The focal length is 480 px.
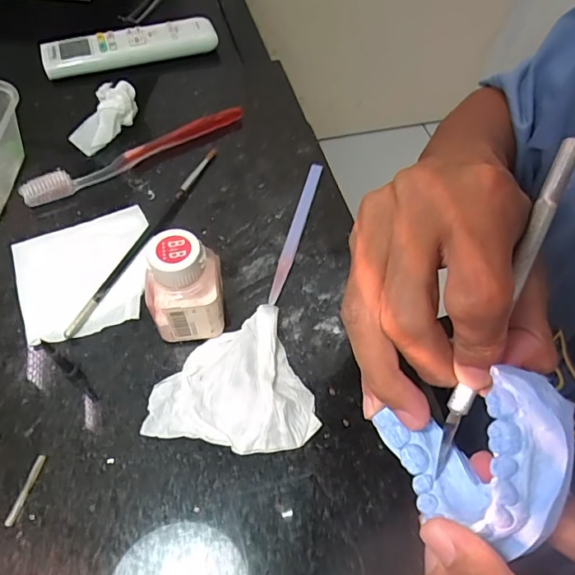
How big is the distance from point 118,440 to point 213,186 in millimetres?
203

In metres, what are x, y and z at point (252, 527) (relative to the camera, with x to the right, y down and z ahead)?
(-0.018, 0.124, 0.247)

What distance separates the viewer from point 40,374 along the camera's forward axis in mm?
291

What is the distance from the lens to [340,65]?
1.484 metres

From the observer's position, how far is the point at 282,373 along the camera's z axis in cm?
29.2

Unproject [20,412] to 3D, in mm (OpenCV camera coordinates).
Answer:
(-155, 73, 278)

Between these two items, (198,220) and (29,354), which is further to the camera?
(198,220)

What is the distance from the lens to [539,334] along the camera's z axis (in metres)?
0.176

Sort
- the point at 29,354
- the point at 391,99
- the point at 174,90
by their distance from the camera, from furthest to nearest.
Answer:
the point at 391,99 → the point at 174,90 → the point at 29,354

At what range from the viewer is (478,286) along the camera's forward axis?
0.480 ft

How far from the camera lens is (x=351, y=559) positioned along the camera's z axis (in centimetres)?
23.9

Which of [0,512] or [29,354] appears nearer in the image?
[0,512]

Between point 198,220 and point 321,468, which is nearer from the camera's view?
point 321,468

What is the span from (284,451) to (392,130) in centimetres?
153.7

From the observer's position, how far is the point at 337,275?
0.334 metres

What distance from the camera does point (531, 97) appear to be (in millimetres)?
335

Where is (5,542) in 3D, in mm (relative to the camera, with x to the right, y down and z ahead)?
(-143, 129, 242)

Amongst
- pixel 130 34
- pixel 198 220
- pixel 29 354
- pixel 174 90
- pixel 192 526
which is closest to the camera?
pixel 192 526

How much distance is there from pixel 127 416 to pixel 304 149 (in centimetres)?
25.5

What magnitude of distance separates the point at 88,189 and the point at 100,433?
0.642 ft

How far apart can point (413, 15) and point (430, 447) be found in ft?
5.612

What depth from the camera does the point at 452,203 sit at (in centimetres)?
16.5

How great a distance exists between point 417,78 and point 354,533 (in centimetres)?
174.5
